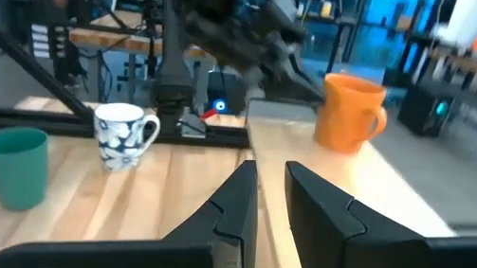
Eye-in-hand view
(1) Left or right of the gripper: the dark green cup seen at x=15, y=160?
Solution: Left, I think.
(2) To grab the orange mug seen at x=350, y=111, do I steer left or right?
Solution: Going by the photo, right.
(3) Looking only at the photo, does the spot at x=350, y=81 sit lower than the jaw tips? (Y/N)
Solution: N.
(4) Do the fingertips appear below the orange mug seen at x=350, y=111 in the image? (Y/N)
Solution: Y.
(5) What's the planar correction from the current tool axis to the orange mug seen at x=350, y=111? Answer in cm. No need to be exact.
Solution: Go 13cm right and 8cm down.
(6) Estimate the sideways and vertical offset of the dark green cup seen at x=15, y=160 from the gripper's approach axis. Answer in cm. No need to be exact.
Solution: Shift 31cm left and 13cm down.
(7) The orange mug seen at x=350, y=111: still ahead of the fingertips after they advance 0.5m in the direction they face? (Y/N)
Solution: N
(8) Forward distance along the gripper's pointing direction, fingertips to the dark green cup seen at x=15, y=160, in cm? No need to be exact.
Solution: 26cm from the fingertips.
